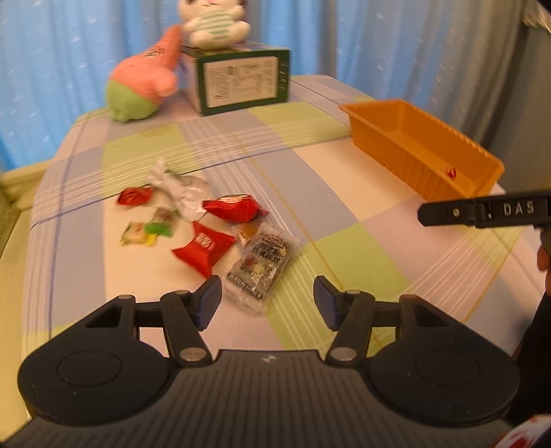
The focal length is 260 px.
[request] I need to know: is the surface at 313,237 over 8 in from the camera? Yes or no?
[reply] yes
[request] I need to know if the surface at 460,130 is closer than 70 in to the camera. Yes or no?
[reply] yes
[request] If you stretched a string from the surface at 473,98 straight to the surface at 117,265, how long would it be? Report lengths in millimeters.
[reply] 1398 mm
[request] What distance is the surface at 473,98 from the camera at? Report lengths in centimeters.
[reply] 81.9 cm
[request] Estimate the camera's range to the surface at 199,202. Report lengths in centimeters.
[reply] 29.3 cm
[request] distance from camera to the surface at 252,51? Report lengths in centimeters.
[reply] 42.9 cm
